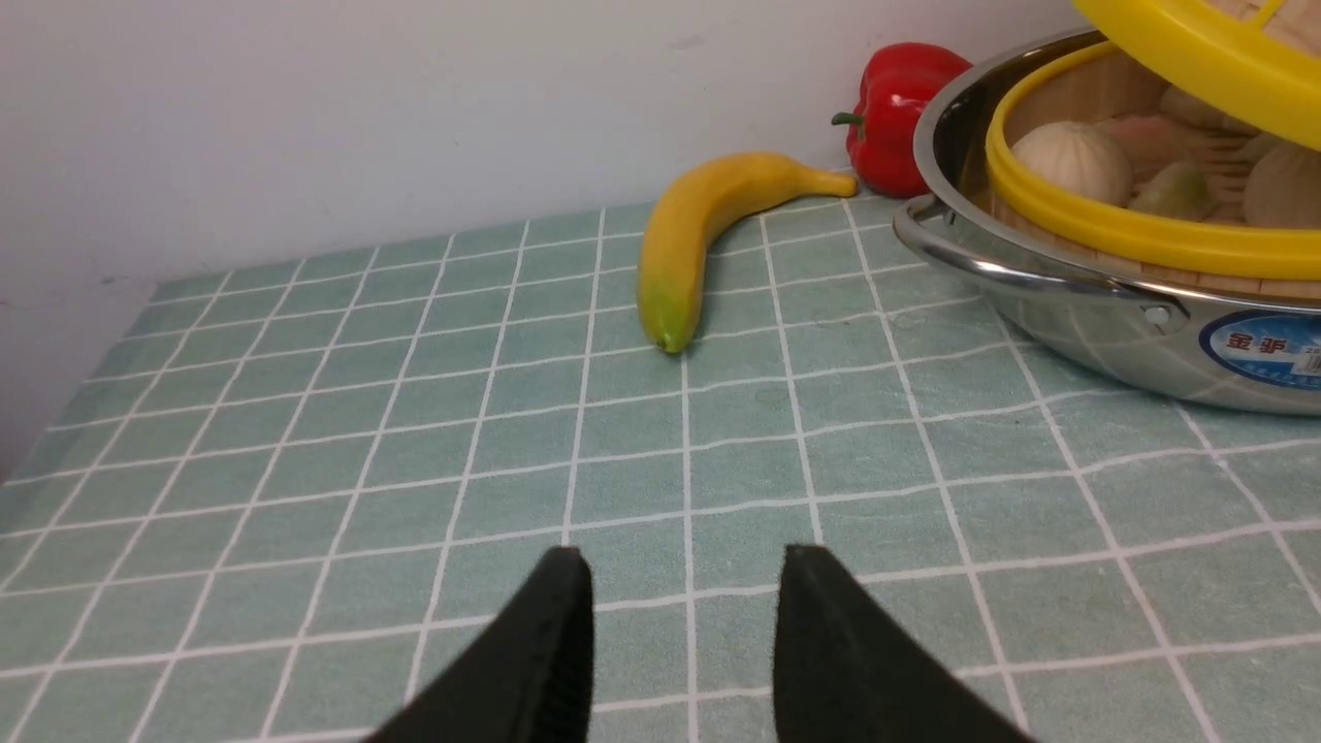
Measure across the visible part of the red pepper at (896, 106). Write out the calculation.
Real size ≈ 7.8 cm
Opposite edges: (869, 185), (918, 42)
Apparent size = √((918 − 869)² + (185 − 42)²) = 151 px
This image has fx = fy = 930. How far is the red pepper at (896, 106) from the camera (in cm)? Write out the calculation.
Distance from the camera = focal length × real size / apparent size = 930 × 7.8 / 151 = 48.0 cm
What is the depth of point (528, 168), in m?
0.541
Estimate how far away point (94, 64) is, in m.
0.487
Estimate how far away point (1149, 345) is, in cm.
32.5
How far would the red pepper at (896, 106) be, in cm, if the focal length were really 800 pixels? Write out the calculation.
Distance from the camera = focal length × real size / apparent size = 800 × 7.8 / 151 = 41.3 cm
